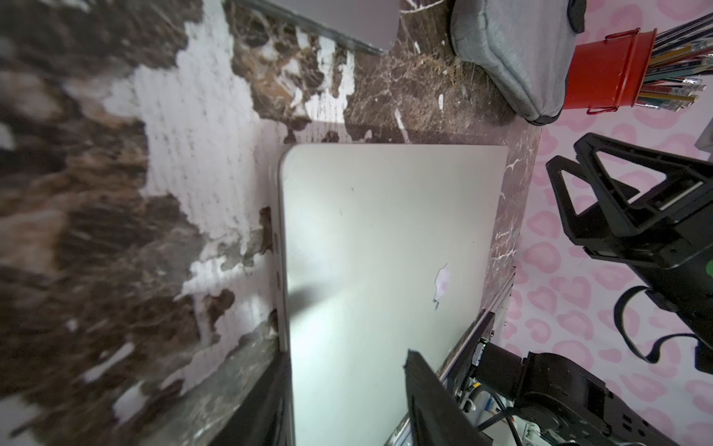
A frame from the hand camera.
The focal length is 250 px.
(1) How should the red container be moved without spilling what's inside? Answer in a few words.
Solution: Keep it upright and steady.
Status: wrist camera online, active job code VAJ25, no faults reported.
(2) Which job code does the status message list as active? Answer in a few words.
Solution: VAJ25
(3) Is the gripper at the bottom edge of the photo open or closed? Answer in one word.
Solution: Open
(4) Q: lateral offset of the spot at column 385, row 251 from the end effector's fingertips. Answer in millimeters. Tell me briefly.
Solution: Something like 21 millimetres to the right.
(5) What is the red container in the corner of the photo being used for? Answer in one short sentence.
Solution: It is used to hold pencils.
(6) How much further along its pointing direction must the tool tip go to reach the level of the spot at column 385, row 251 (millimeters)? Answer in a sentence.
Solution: That'd be 57 millimetres.
